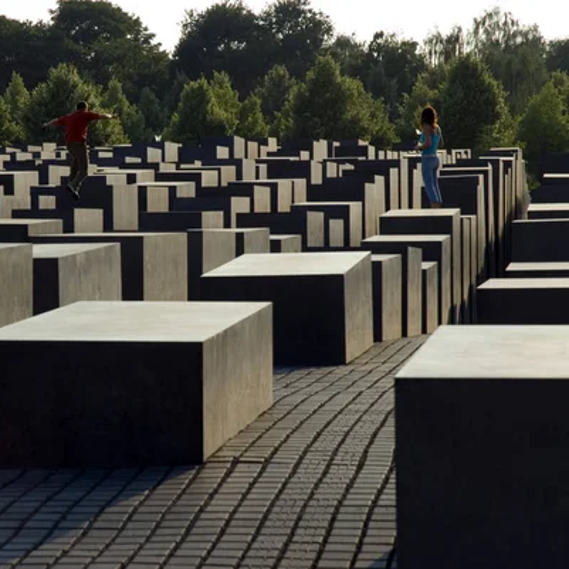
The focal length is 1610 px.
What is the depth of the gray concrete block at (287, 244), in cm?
1956.2
